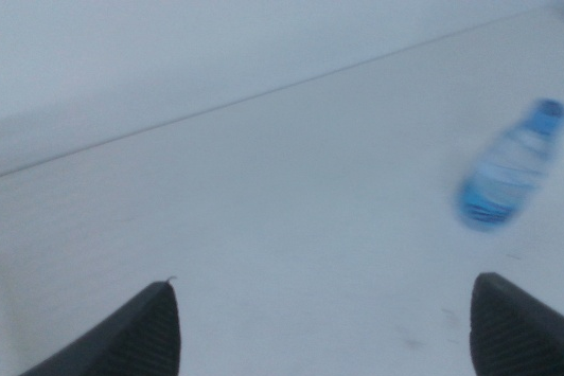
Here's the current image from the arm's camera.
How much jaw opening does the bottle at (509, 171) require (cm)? 5.9 cm wide.
